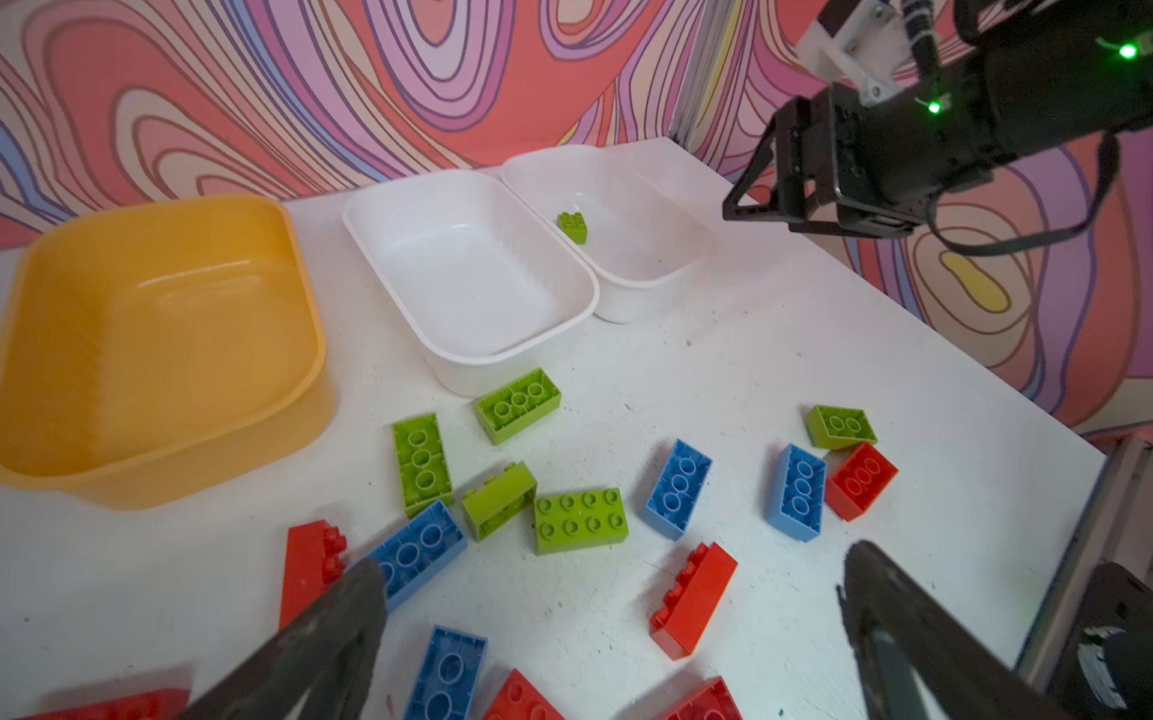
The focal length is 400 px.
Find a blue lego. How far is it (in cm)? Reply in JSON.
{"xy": [798, 486], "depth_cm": 32.6}
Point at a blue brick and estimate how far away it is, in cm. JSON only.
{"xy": [670, 506], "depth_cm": 30.4}
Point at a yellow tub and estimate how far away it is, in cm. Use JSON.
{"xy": [166, 383], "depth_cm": 31.2}
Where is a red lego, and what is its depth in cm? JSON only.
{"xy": [678, 623], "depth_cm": 23.9}
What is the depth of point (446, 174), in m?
0.437
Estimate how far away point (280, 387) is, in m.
0.325
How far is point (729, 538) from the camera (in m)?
0.308
